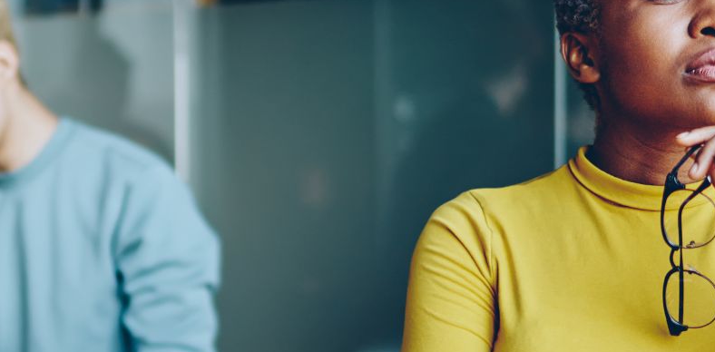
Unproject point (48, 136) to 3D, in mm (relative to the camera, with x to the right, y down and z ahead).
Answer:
(-683, -87, 2487)

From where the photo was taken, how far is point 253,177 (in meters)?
3.16

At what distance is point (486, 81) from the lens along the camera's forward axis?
2.76 m

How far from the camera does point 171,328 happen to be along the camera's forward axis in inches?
91.6

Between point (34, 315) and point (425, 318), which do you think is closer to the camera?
point (425, 318)

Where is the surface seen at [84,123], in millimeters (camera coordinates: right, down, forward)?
(-743, -142, 3060)

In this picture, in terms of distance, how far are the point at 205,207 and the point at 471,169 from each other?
914 mm

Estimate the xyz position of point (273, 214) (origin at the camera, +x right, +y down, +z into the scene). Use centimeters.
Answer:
(-24, 11, 314)

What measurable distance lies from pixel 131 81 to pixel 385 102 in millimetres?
816

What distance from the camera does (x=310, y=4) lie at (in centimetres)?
311

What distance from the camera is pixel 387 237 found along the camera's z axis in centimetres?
289

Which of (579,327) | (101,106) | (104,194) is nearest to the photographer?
(579,327)

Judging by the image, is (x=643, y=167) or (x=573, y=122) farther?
(x=573, y=122)

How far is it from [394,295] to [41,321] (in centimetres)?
90

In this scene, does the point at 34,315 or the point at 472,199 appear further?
the point at 34,315

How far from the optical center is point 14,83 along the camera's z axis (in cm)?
250

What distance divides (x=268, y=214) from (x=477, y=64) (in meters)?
0.77

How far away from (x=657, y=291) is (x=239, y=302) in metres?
1.80

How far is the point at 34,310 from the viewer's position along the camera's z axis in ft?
7.97

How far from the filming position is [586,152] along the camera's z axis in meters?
1.59

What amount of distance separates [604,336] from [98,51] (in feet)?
7.51

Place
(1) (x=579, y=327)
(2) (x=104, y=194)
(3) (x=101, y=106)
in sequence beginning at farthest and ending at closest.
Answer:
1. (3) (x=101, y=106)
2. (2) (x=104, y=194)
3. (1) (x=579, y=327)

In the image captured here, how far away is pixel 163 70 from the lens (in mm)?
3317
